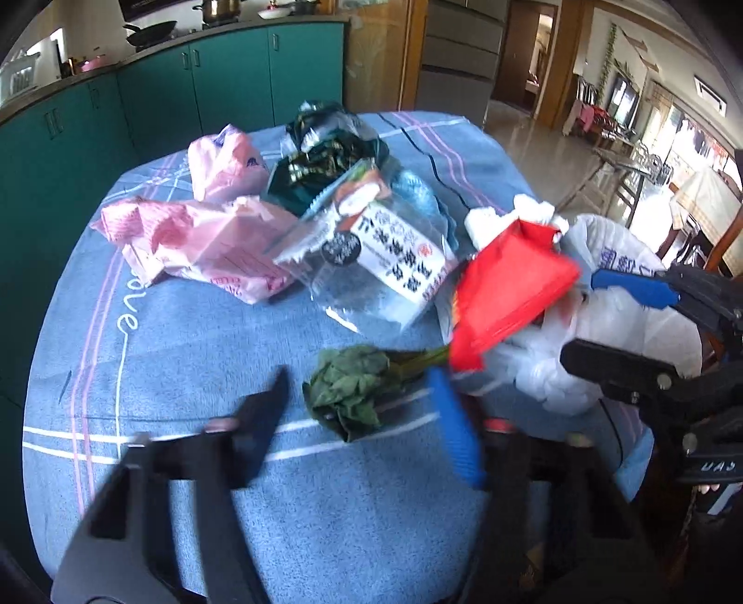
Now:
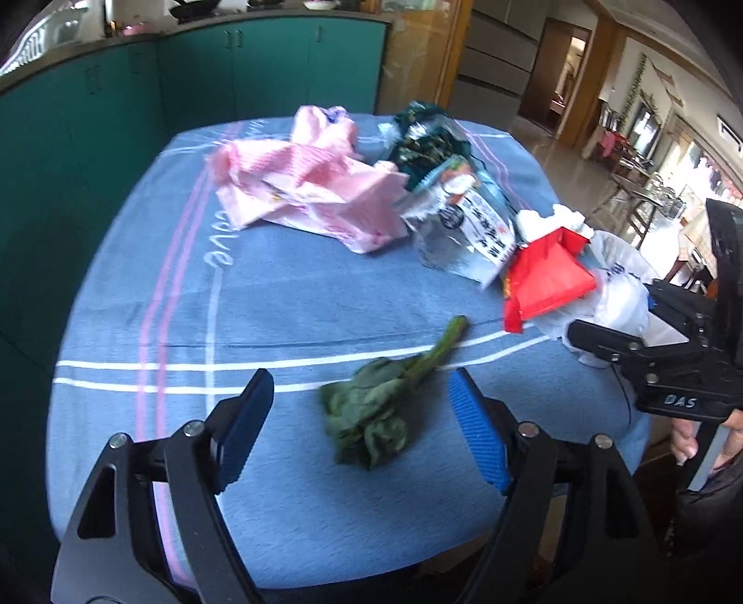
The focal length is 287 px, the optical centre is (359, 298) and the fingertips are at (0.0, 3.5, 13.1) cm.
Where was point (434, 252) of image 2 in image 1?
[336, 291]
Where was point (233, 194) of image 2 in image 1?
[134, 252]
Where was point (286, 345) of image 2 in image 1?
[174, 420]
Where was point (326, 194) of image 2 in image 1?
[175, 256]
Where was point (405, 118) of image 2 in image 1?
[297, 126]
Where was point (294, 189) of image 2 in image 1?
[152, 253]
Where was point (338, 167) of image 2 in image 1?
[182, 222]
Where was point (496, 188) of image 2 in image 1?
[429, 190]
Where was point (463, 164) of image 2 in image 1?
[368, 170]
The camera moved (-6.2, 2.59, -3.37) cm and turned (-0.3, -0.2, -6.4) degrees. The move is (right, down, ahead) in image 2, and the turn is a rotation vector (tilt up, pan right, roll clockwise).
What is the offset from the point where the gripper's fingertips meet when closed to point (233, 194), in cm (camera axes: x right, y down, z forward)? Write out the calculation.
Match in image 1: (134, 252)
Lens distortion: too large to triangulate
Depth ~ 19.0 cm
Right of the camera ~ -9.4 cm
Down from the camera ~ -7.8 cm
From the fingertips = (right, down, depth) - fingertips = (-9.4, -7.8, 19.0) - (0.0, 3.5, 13.1) = (-9.4, -11.3, 5.9) cm
Would closing now pinch that exact spot? no
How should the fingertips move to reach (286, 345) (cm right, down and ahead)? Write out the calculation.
Match in image 1: (174, 420)
Lens distortion: too large to triangulate
Depth ~ 15.1 cm
Right of the camera ~ -4.0 cm
Down from the camera ~ 2.5 cm
From the fingertips = (right, down, depth) - fingertips = (-4.0, 2.5, 15.1) - (0.0, 3.5, 13.1) = (-4.0, -1.0, 2.0) cm
Would closing now pinch that exact spot? no
